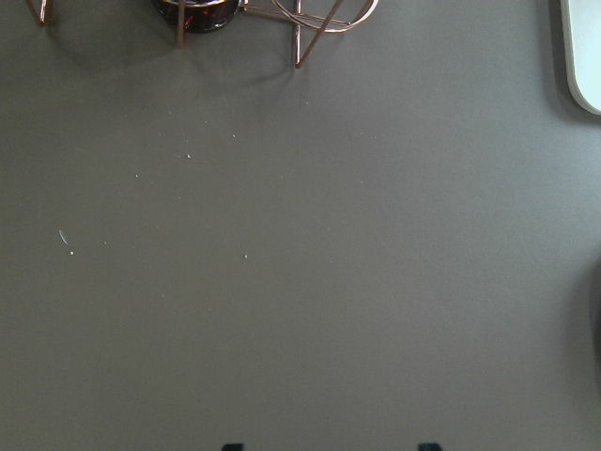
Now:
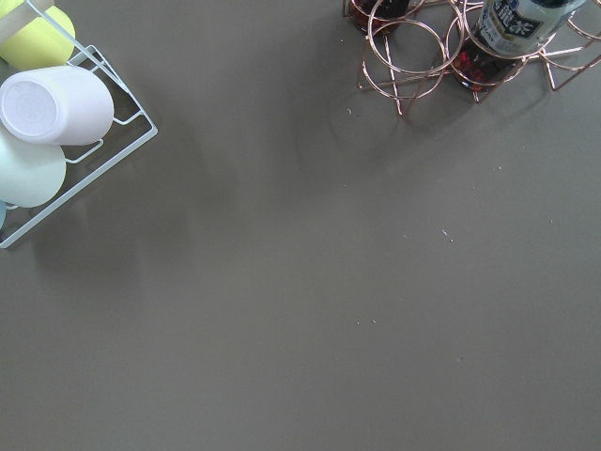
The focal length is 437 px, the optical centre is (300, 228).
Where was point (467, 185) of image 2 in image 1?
[127, 169]
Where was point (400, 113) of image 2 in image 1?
[43, 20]
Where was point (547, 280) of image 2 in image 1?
[216, 346]
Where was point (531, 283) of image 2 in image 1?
[188, 347]
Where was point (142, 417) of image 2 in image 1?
out of view
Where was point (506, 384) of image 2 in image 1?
out of view
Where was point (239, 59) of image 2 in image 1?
out of view
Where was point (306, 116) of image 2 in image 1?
out of view
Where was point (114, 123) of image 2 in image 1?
out of view
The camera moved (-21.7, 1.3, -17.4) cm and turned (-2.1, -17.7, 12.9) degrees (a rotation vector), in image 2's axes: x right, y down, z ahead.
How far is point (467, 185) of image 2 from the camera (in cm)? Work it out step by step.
Same point in image 1: (127, 169)
Lens distortion: small
Corrected for the turn = (127, 169) rotated by (2.1, 17.7, -12.9) degrees = (259, 180)
Parallax in x = 259 − 467 = -208 px
Pixels from centre = 259 − 300 = -41 px
Depth = (focal length × move right − pixels from centre × move ahead) ÷ parallax = (437 × (-21.7) − (-41) × (-17.4)) ÷ (-208) = (-9482.9 − 713.4) ÷ (-208) = -10196.3 ÷ (-208) = 49.0 cm
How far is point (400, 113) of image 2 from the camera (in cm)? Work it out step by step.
Same point in image 1: (43, 20)
Lens distortion: small
Corrected for the turn = (43, 20) rotated by (2.1, 17.7, -12.9) degrees = (163, 70)
Parallax in x = 163 − 400 = -237 px
Pixels from centre = 163 − 300 = -137 px
Depth = (focal length × move right − pixels from centre × move ahead) ÷ parallax = (437 × (-21.7) − (-137) × (-17.4)) ÷ (-237) = (-9482.9 − 2383.8) ÷ (-237) = -11866.7 ÷ (-237) = 50.1 cm
